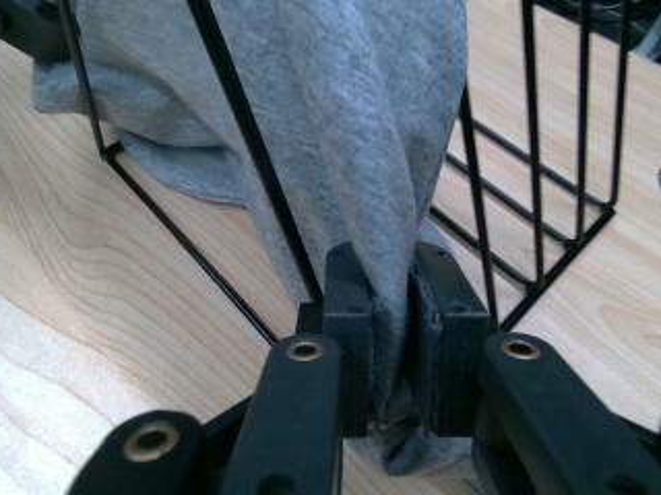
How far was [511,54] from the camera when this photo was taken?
0.924 ft

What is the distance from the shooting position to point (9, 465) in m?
0.151

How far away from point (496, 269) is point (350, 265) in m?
0.123

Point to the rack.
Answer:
[583,133]

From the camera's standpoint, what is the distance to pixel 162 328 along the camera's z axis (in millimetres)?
178

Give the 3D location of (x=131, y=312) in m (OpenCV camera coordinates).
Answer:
(-0.079, 0.026, 0.181)

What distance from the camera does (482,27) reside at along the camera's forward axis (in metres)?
0.297

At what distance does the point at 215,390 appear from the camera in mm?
165

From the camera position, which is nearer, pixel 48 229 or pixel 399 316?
pixel 399 316

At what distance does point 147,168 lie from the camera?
0.713 ft

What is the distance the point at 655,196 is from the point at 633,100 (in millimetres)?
76

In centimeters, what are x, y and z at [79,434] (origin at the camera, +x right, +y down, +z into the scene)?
(-8.6, 6.4, 15.6)

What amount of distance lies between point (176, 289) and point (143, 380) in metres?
0.038

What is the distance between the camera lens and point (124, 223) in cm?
20.4

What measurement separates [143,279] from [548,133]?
0.219 metres

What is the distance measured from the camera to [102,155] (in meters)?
0.223

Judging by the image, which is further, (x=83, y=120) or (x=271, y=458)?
(x=83, y=120)

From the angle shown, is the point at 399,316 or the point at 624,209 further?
the point at 624,209
